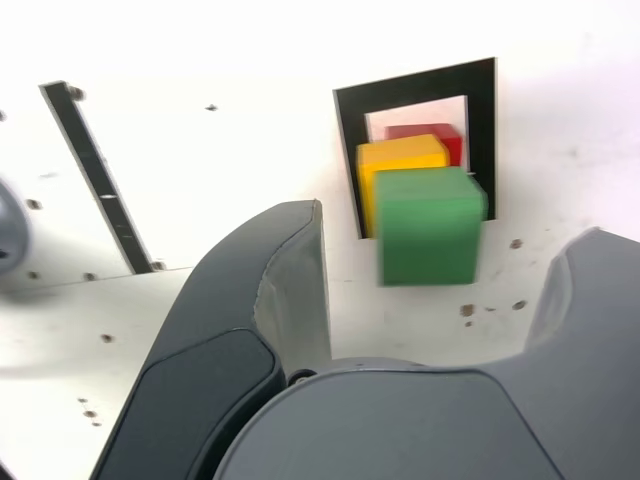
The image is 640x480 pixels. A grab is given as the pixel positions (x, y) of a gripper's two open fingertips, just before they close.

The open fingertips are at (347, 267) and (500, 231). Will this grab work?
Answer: Yes

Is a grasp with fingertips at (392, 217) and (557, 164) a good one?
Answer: No

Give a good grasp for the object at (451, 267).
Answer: [[349, 217], [487, 204]]

